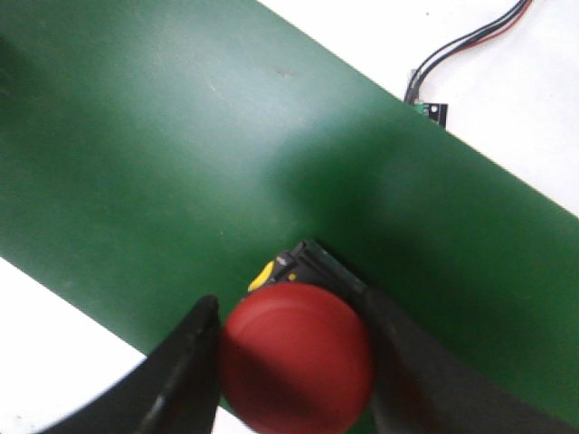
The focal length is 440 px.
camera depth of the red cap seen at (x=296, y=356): 10 centimetres
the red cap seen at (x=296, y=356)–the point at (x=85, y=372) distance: 23 centimetres
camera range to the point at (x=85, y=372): 27 centimetres
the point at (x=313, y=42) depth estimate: 17 centimetres
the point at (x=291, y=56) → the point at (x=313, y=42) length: 1 centimetre
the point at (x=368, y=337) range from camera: 10 centimetres
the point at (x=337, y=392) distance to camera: 9 centimetres
